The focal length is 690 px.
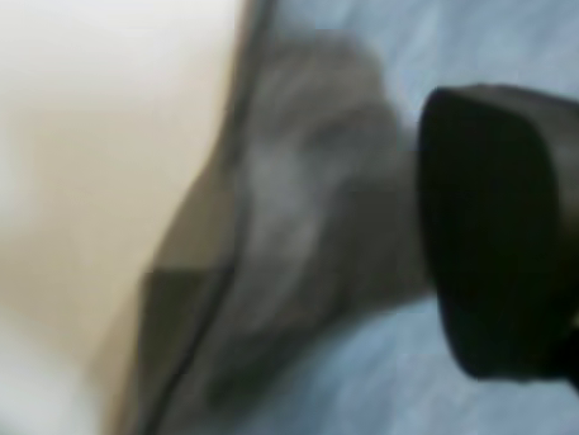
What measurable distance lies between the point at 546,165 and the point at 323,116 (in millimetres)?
58

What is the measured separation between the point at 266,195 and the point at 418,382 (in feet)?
0.129

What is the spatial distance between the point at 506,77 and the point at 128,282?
0.266 ft

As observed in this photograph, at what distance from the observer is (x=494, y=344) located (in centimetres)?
8.4

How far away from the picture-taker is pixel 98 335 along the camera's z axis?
0.391 feet

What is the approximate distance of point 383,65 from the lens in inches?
5.11

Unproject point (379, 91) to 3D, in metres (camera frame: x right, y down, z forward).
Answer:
(0.016, -0.023, 0.130)

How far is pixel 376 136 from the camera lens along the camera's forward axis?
0.426ft

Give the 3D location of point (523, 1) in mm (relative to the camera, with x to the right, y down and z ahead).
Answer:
(44, -41, 138)

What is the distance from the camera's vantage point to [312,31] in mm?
125

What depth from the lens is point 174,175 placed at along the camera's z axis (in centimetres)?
12.0

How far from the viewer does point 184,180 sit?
4.75 inches

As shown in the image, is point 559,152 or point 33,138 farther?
point 33,138

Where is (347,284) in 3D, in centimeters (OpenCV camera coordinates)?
(0.9, 1.1, 12.4)

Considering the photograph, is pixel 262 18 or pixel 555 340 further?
pixel 262 18

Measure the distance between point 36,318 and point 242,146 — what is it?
47 millimetres

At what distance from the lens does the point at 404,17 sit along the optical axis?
0.427 ft

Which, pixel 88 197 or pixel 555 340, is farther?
pixel 88 197

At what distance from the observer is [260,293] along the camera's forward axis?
0.411 ft

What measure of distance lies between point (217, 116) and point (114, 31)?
2.3 cm

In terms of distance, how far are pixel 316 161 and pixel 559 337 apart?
5.7 centimetres
